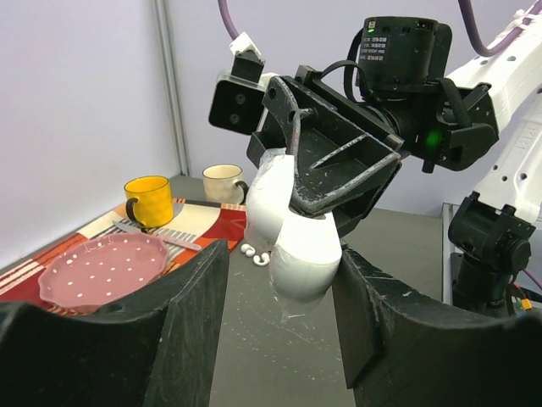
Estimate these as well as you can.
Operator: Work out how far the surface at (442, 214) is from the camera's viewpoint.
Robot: 728 mm.
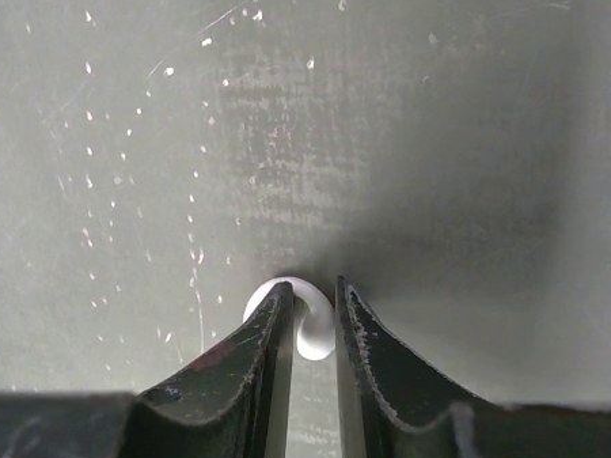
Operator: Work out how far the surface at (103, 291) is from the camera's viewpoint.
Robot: 200 mm.
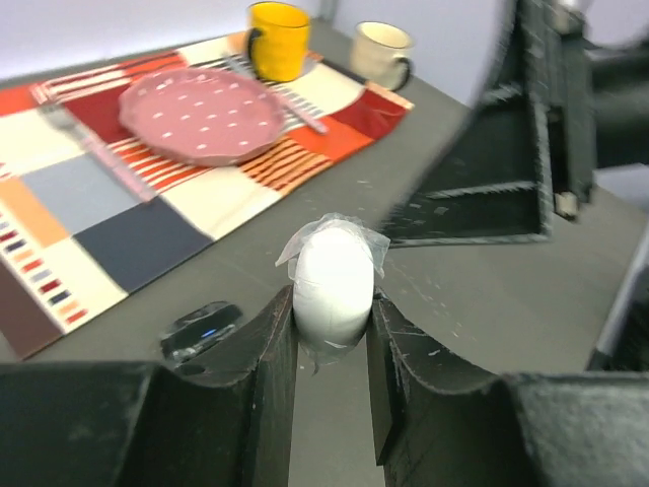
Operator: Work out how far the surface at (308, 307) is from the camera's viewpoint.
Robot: 112 mm.
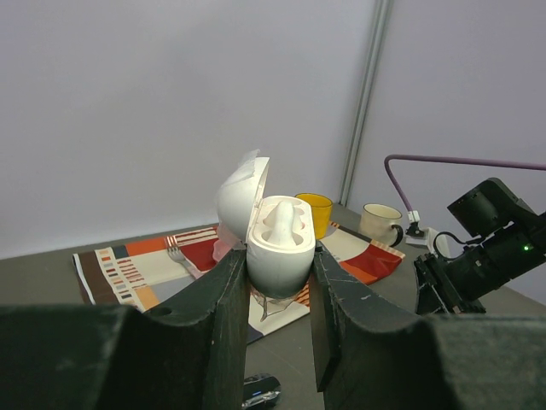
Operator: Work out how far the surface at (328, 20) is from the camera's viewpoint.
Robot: 830 mm.
